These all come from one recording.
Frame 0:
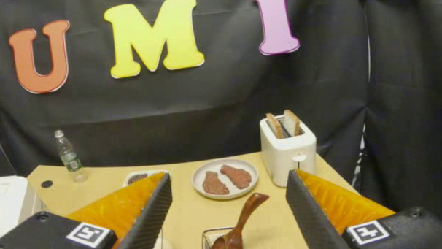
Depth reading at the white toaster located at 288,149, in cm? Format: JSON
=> {"estimate_cm": 59}
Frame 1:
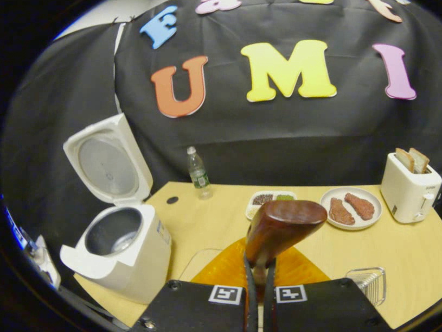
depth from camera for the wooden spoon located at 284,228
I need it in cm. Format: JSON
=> {"estimate_cm": 7}
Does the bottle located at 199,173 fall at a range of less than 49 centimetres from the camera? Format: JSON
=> {"estimate": false}
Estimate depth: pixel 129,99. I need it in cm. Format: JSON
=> {"estimate_cm": 79}
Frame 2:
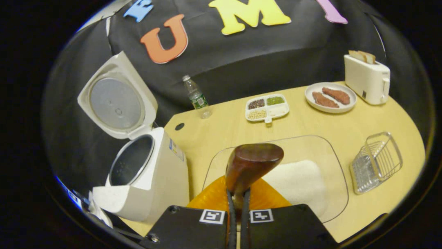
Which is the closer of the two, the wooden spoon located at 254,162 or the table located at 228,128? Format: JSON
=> {"estimate": "wooden spoon"}
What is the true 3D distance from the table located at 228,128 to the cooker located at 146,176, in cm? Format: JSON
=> {"estimate_cm": 34}
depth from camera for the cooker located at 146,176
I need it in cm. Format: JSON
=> {"estimate_cm": 19}
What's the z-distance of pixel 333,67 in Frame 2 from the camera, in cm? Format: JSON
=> {"estimate_cm": 44}
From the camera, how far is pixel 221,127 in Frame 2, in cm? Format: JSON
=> {"estimate_cm": 50}
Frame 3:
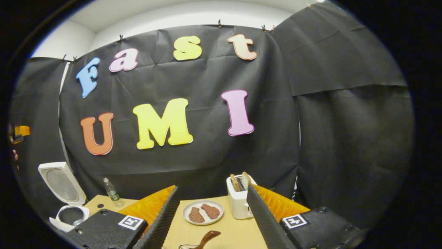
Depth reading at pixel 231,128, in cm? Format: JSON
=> {"estimate_cm": 84}
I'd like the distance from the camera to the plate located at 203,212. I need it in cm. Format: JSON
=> {"estimate_cm": 52}
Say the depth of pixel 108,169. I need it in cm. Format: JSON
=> {"estimate_cm": 65}
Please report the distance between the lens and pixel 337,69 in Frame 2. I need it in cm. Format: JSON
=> {"estimate_cm": 44}
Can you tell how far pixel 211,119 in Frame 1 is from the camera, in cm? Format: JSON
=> {"estimate_cm": 73}
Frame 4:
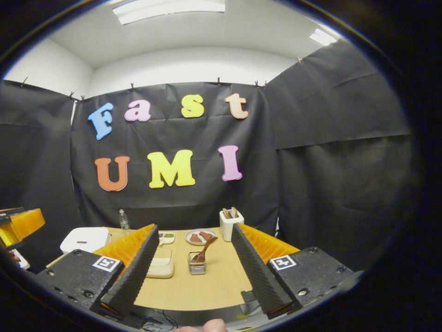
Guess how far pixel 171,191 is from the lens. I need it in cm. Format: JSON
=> {"estimate_cm": 107}
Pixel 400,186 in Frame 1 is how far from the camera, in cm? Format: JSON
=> {"estimate_cm": 28}
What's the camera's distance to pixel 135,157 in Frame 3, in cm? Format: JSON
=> {"estimate_cm": 71}
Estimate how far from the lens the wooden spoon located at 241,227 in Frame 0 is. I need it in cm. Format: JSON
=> {"estimate_cm": 41}
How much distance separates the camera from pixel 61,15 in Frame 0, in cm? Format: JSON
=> {"estimate_cm": 67}
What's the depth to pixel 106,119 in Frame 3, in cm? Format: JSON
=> {"estimate_cm": 68}
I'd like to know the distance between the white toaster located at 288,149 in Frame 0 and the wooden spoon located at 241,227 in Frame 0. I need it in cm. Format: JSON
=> {"estimate_cm": 27}
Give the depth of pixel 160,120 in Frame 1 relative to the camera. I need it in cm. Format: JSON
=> {"estimate_cm": 80}
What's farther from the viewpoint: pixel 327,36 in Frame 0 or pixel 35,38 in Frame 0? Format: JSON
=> {"estimate": "pixel 327,36 in Frame 0"}
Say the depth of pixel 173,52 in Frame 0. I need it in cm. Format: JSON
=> {"estimate_cm": 82}
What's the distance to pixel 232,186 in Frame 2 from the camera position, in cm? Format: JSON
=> {"estimate_cm": 9}
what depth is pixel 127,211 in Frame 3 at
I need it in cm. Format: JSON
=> {"estimate_cm": 6}
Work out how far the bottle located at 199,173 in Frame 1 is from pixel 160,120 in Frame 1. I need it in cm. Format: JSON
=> {"estimate_cm": 40}
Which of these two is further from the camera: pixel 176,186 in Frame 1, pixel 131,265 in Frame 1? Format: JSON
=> {"estimate": "pixel 176,186 in Frame 1"}
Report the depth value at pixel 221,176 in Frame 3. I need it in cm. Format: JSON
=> {"estimate_cm": 81}
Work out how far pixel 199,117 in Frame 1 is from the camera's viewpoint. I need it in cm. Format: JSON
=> {"estimate_cm": 75}
